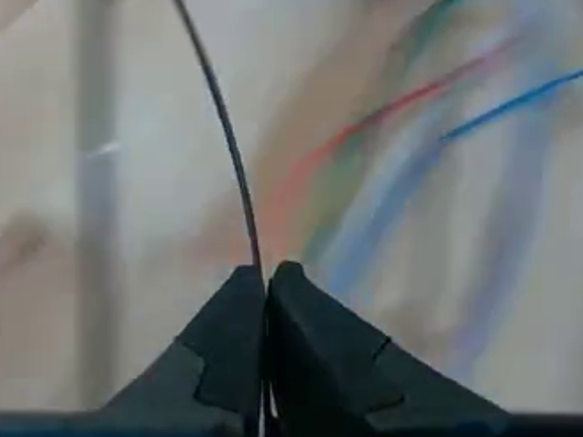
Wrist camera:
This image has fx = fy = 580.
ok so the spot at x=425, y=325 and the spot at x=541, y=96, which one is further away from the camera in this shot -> The spot at x=541, y=96.
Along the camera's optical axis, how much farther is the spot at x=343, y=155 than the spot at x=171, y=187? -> 1.6 inches.
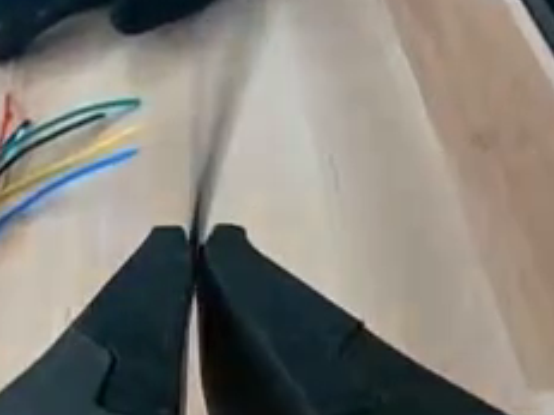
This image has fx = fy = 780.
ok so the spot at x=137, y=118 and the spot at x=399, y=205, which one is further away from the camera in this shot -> The spot at x=137, y=118.
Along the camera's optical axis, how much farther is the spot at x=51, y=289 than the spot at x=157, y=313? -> 7.6 inches.
